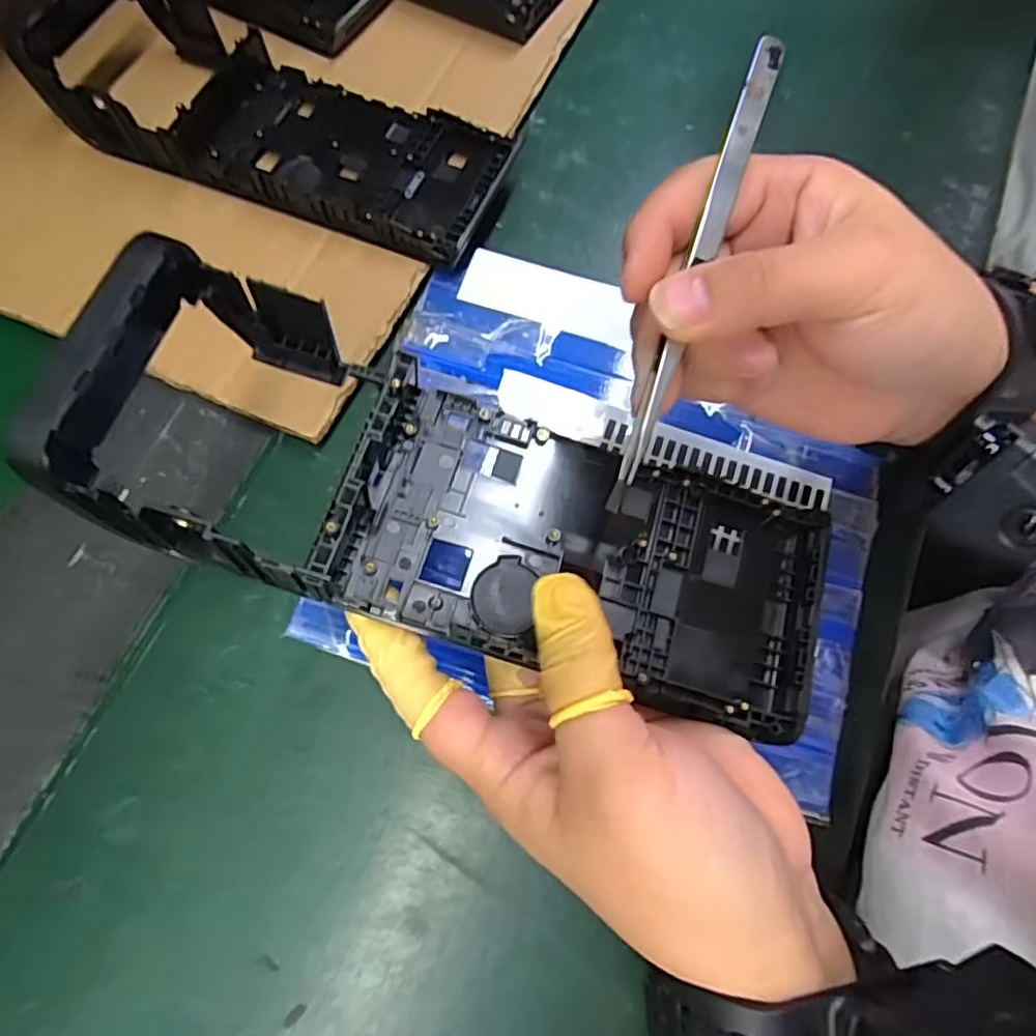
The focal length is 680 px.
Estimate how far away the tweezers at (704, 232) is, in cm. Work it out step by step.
Opposite edges: (775, 36), (624, 487)
Physical span across the line of sight ≈ 13.4 cm
Apparent span = √((775 − 624)² + (487 − 36)²) = 476 px
Depth = focal length × physical span / apparent span = 680 × 13.4 / 476 = 19.1 cm
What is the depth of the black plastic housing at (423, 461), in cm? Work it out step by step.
Opposite edges: (52, 356), (815, 644)
Physical span across the line of sight ≈ 24.3 cm
Apparent span = √((815 − 52)² + (644 − 356)²) = 816 px
Depth = focal length × physical span / apparent span = 680 × 24.3 / 816 = 20.2 cm
